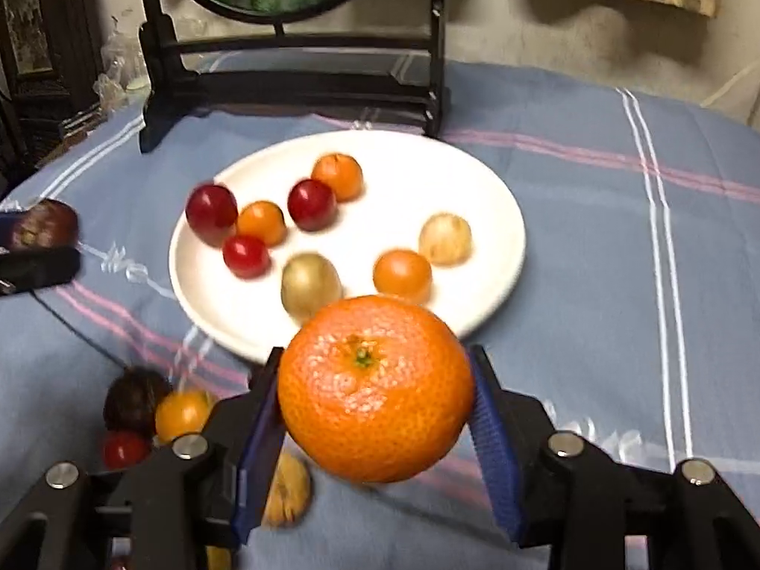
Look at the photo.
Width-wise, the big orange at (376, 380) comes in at 1.7 inches.
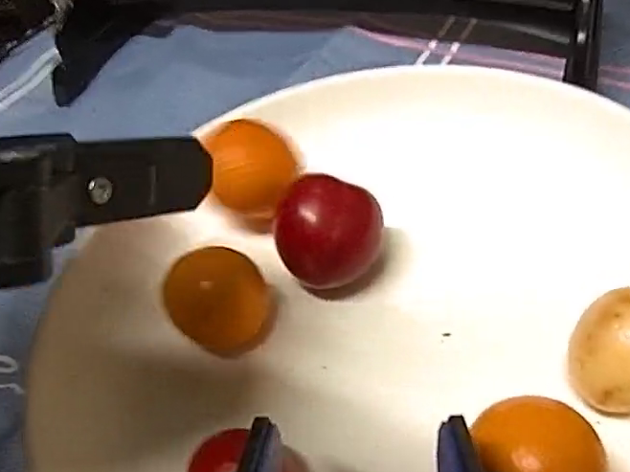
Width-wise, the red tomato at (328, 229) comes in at 1.5 inches.
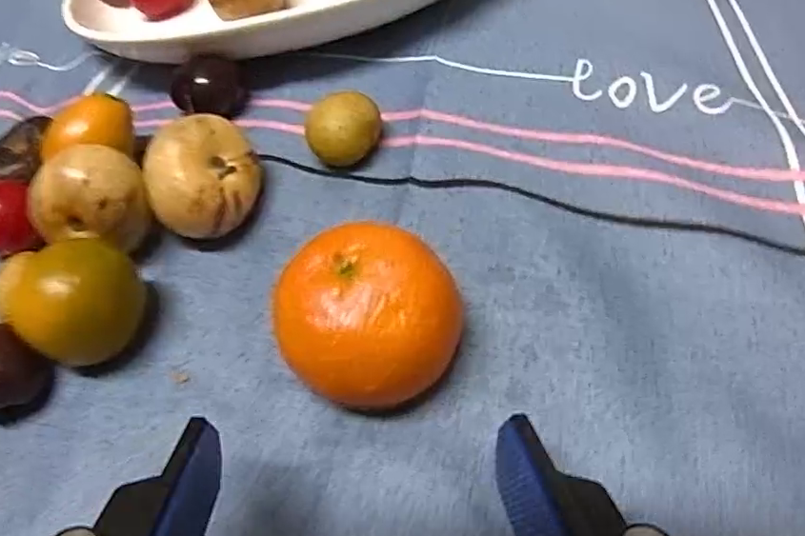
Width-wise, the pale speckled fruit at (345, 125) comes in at 1.0 inches.
